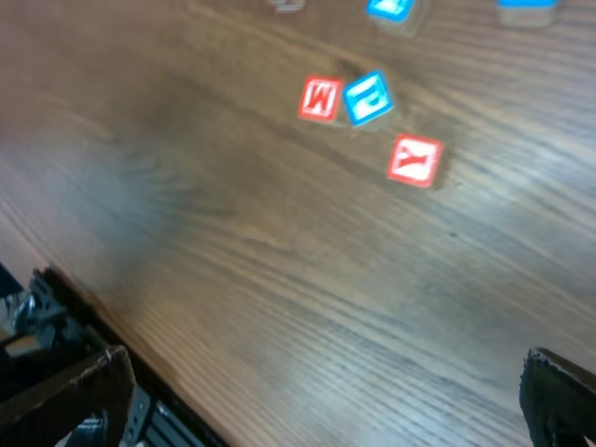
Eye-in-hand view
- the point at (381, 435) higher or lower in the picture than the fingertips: lower
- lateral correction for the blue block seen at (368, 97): right
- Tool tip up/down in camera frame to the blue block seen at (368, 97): up
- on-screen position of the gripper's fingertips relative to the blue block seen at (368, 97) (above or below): below
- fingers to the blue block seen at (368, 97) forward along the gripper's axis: 8 inches
